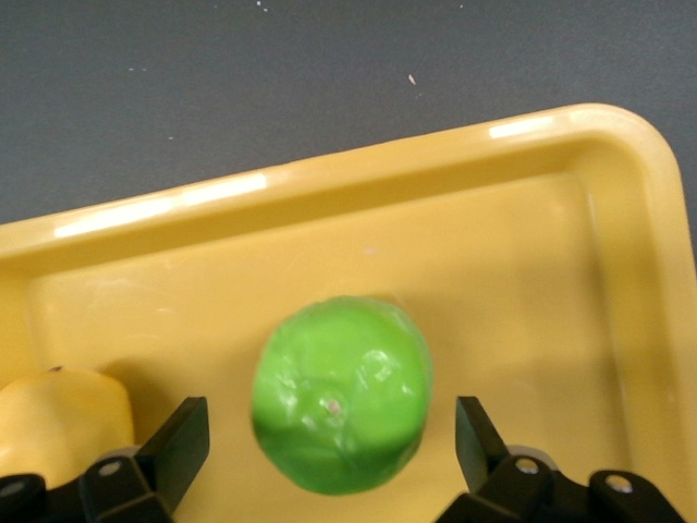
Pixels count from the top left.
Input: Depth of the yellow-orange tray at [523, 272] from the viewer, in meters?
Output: 0.201 meters
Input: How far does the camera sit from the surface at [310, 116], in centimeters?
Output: 20.2 centimeters
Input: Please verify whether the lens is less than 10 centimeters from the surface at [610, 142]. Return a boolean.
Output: false
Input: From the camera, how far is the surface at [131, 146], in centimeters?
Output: 20.6 centimeters
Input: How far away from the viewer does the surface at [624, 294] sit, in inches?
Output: 7.6 inches
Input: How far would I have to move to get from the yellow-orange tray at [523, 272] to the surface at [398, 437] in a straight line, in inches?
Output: 4.0 inches
